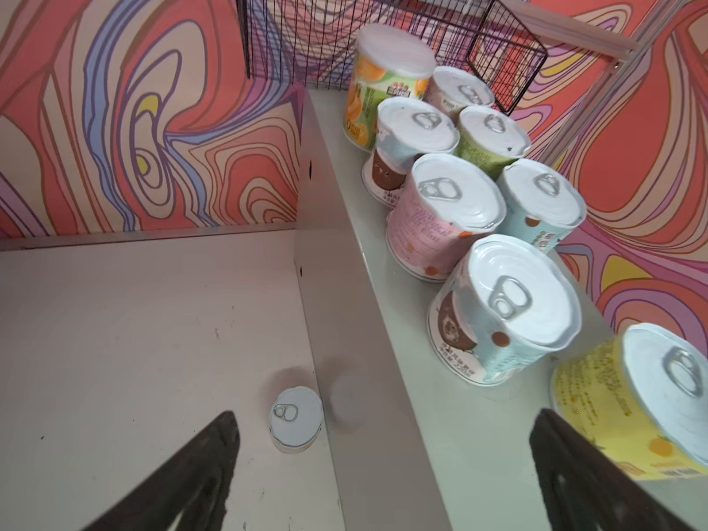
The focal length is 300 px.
From this vantage point, how far off is the point at x=271, y=399?
496 mm

The point at x=571, y=130 farther than the point at x=150, y=288 by?
141 mm

Less than 1000 mm from the camera: is that where the point at x=105, y=210 is?
Yes

